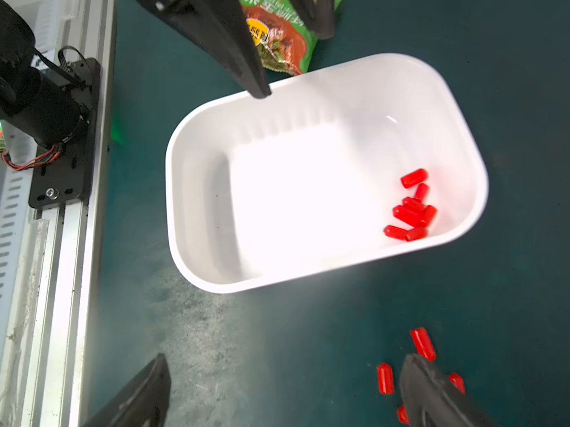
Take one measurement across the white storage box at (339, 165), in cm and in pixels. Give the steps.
Physical size: about 25.6 cm
Edges: (167, 208), (470, 134)
Size in the image = sqrt((470 - 167)^2 + (208 - 134)^2) = 312 px
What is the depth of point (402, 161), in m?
0.29
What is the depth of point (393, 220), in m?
0.27
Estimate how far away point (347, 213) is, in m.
0.28
